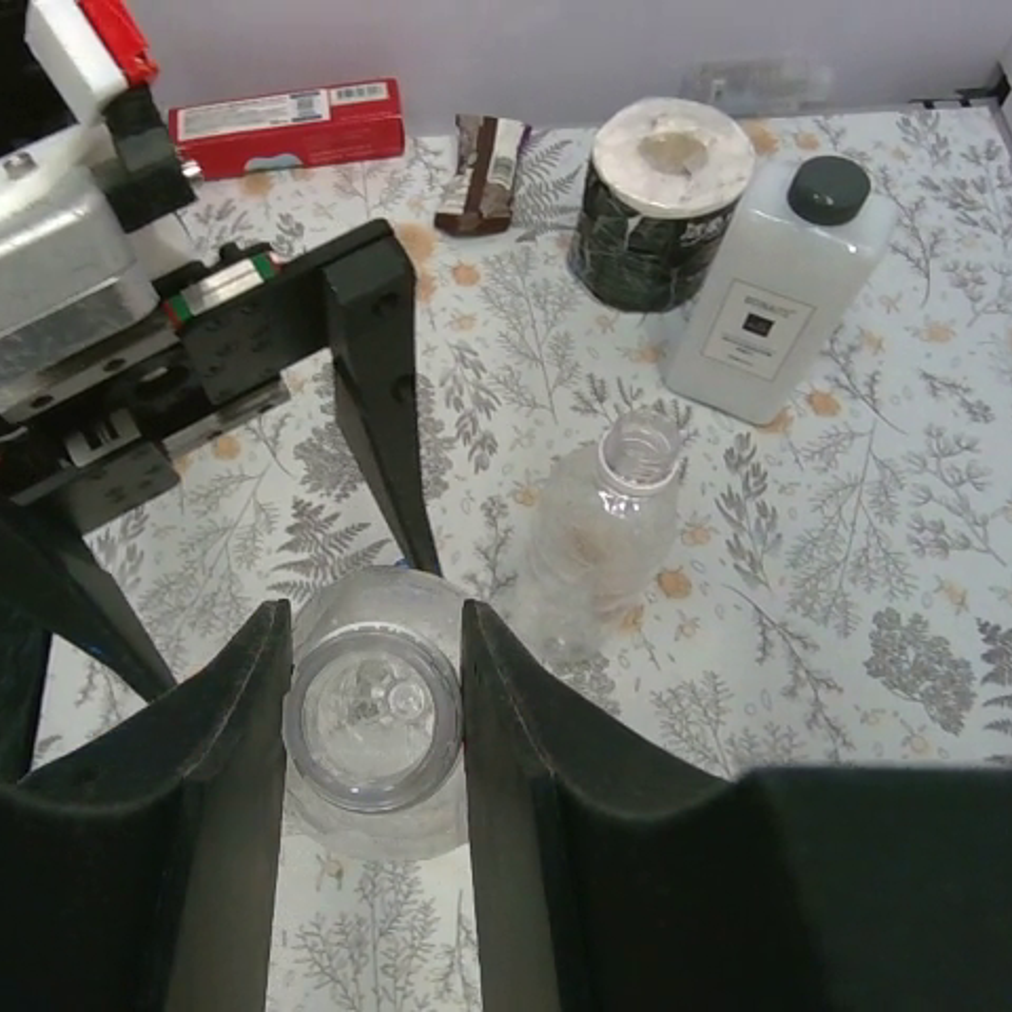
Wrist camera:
To fit around the bottle at <806, 237>, the fingers should spread 73 mm.
